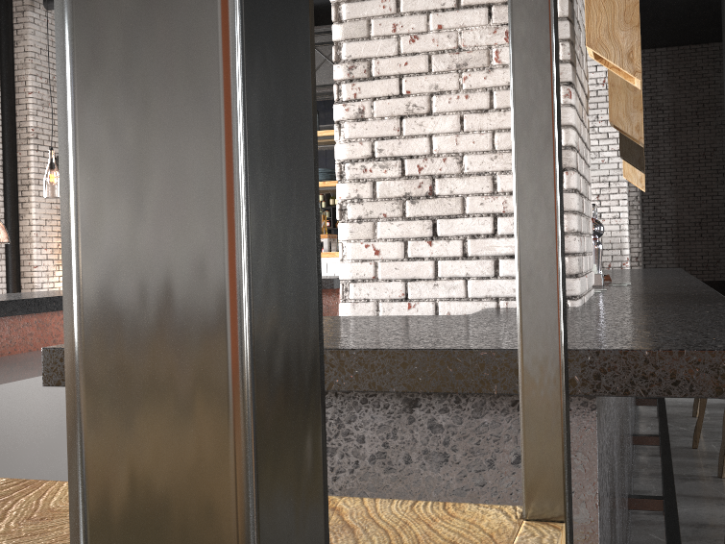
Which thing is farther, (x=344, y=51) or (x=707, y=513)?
(x=707, y=513)

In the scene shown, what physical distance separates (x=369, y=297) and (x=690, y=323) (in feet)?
3.92

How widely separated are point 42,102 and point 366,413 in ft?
31.9

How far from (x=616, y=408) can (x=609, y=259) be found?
23.6 feet

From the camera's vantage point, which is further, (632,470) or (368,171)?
(632,470)

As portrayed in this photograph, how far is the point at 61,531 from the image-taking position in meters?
0.74

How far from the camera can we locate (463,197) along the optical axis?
111 inches

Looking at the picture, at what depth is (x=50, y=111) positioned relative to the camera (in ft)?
34.6

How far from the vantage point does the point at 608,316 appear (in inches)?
89.3

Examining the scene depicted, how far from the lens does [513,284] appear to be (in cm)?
276

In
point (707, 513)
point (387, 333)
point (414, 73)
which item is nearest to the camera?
point (387, 333)

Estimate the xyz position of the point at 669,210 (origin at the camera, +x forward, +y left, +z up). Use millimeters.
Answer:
(15718, -5766, 1144)

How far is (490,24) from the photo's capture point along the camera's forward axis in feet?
9.05

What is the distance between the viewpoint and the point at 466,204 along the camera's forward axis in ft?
9.20

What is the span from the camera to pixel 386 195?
2889mm

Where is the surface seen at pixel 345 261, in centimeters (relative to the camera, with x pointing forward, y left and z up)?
(295, 6, 4)

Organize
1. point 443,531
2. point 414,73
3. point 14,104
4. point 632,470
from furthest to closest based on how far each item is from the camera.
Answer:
point 14,104 → point 632,470 → point 414,73 → point 443,531

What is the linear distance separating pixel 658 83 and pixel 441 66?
14241 mm

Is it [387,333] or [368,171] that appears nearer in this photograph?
[387,333]

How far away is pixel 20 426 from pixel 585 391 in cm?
304

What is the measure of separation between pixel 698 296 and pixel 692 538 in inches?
49.0

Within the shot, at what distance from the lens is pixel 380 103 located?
9.46 ft

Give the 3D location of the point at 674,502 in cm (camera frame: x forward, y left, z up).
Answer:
(336, -124, -92)
